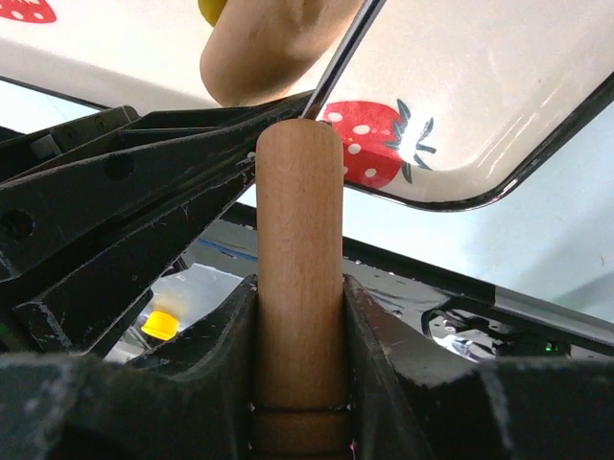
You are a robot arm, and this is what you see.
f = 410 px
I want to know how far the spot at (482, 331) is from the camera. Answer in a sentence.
Along the camera's viewing axis, the spot at (482, 331) is 42.0cm out.
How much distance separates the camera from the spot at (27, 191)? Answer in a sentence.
In camera coordinates, the spot at (27, 191) has a depth of 10.7cm.
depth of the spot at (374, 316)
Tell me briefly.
The depth at the spot at (374, 316) is 9.9cm.
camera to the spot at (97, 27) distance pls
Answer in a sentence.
As far as I can tell, the spot at (97, 27) is 21.8cm from the camera.
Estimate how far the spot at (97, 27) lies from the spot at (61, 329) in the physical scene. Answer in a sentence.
The actual distance between the spot at (61, 329) and the spot at (97, 27) is close to 17.8cm.
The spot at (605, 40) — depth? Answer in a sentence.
Along the camera's viewing axis, the spot at (605, 40) is 16.1cm out.
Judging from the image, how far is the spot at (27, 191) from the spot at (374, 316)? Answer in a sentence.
As the crow flies, the spot at (27, 191) to the spot at (374, 316) is 9.5cm.
